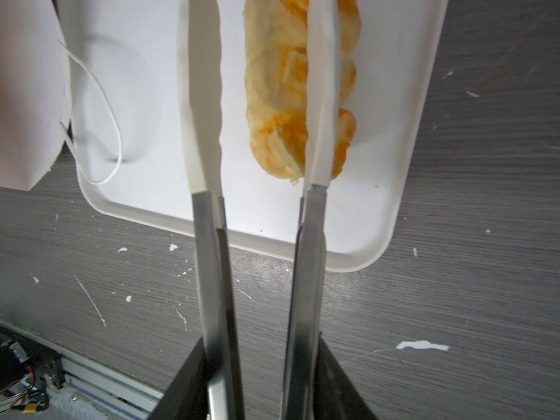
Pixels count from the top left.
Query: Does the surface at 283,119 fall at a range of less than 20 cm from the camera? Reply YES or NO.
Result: YES
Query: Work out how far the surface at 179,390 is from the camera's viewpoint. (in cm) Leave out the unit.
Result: 6.3
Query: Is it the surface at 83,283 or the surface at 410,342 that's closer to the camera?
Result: surface at 410,342
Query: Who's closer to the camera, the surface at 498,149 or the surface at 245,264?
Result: surface at 498,149
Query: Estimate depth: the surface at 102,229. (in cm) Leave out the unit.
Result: 26.2
